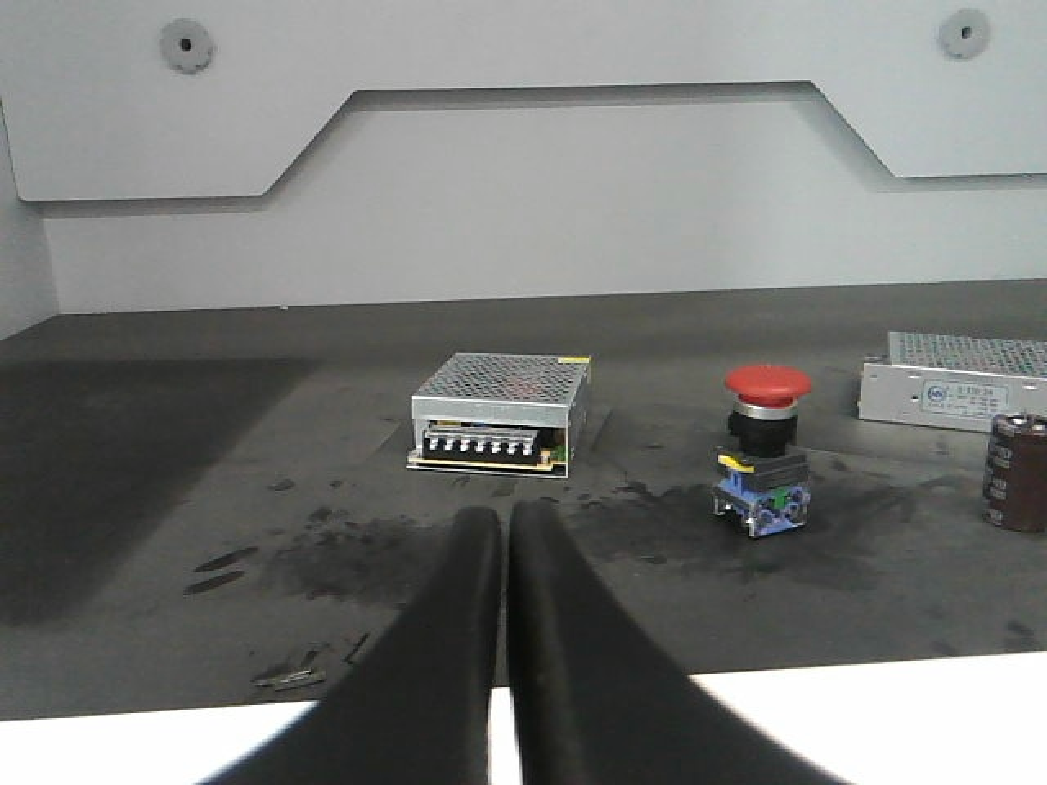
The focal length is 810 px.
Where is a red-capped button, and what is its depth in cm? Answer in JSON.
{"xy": [761, 385], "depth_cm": 38.0}
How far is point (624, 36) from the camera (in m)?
0.884
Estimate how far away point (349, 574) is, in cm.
36.6
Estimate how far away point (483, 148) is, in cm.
92.8
